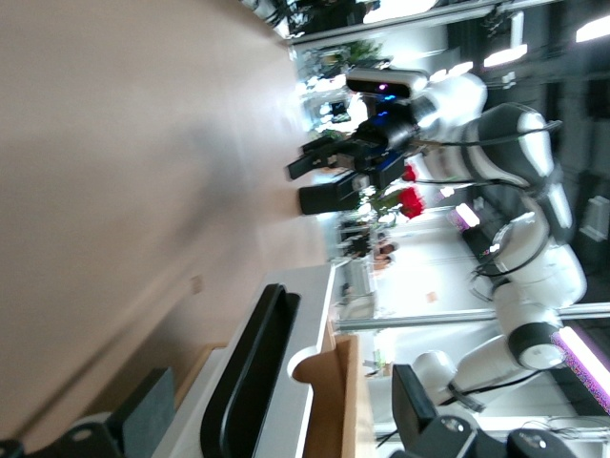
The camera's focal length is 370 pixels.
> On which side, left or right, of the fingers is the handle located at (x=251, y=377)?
Should be left.
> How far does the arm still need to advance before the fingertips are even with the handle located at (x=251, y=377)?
Still 71mm.
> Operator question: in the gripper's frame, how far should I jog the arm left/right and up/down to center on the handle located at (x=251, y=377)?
It's 27mm left and 37mm down.
